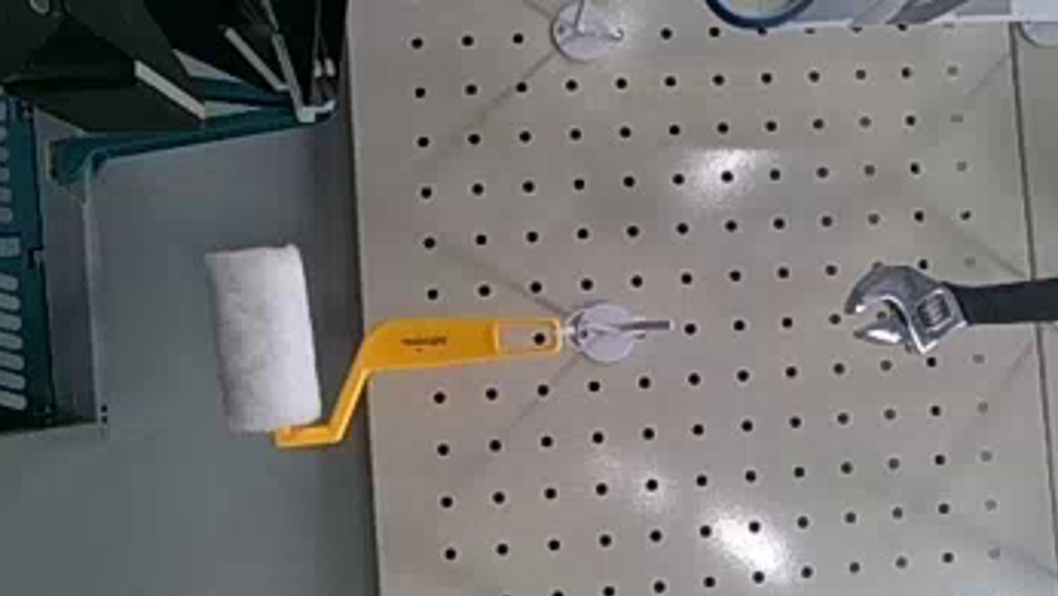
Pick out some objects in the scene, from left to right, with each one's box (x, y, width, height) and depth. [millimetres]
yellow paint roller: [205, 245, 361, 204]; 277 mm
metal pegboard hook: [566, 303, 107, 61]; 356 mm

